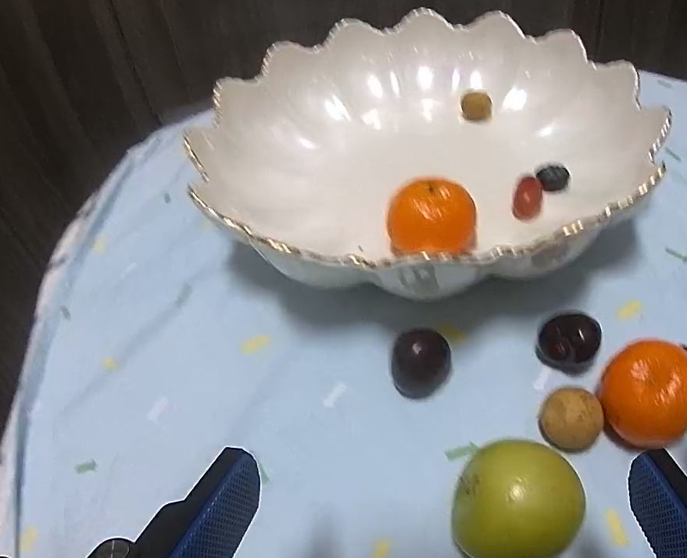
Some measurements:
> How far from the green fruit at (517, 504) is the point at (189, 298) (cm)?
It comes to 21.2cm.
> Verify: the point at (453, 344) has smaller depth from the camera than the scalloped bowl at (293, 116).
Yes.
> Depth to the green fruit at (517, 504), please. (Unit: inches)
That's 5.2in.
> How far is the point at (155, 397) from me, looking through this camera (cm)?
I'd estimate 23.5cm.
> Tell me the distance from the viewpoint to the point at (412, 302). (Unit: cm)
It's about 24.5cm away.
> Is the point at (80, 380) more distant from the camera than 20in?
No.
